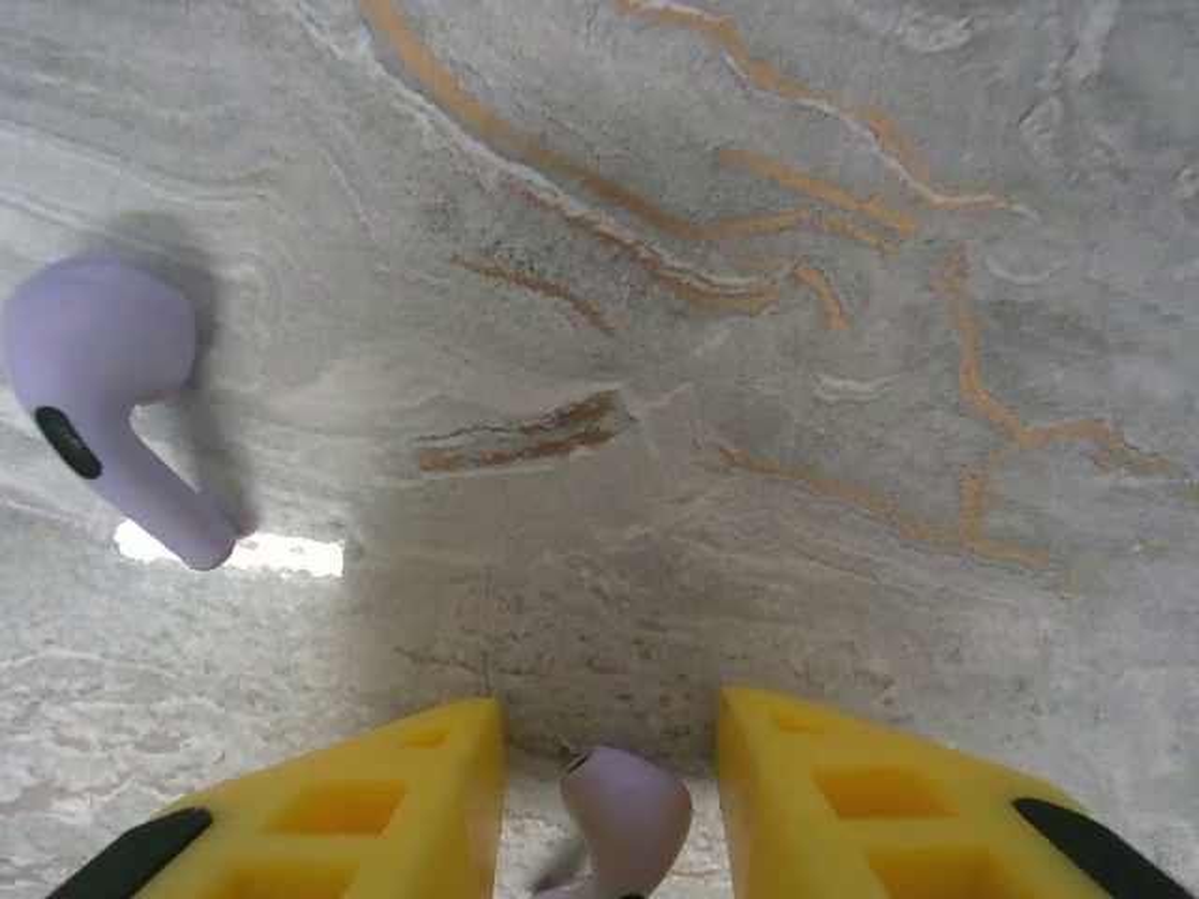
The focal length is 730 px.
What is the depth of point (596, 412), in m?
0.081
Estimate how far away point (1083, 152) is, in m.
0.075
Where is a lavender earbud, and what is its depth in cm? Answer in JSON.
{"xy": [630, 819], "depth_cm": 8.6}
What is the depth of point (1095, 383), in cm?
8.2
